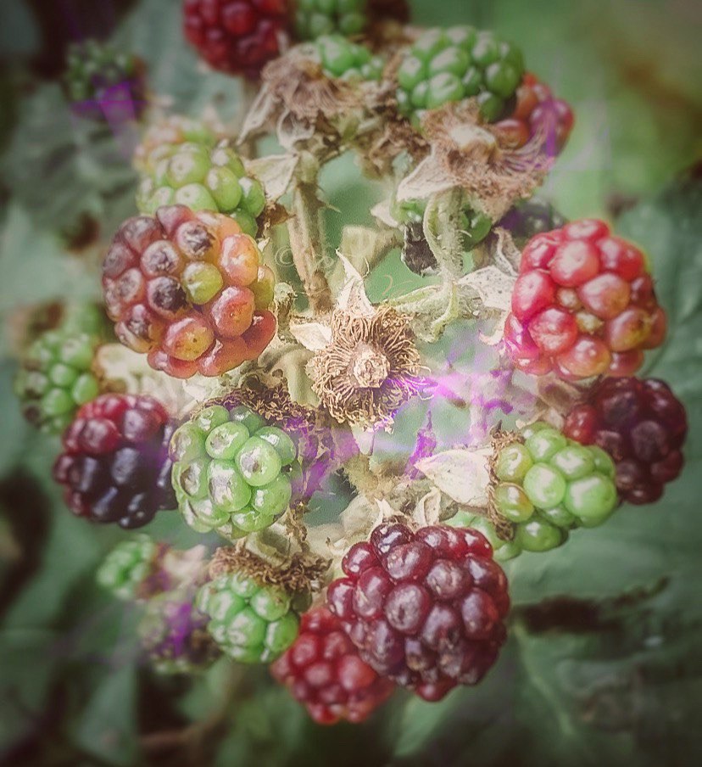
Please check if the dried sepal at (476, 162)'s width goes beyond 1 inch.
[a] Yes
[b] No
[b] No
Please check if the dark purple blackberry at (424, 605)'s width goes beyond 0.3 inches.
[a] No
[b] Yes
[b] Yes
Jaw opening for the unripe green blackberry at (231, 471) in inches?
0.5 inches.
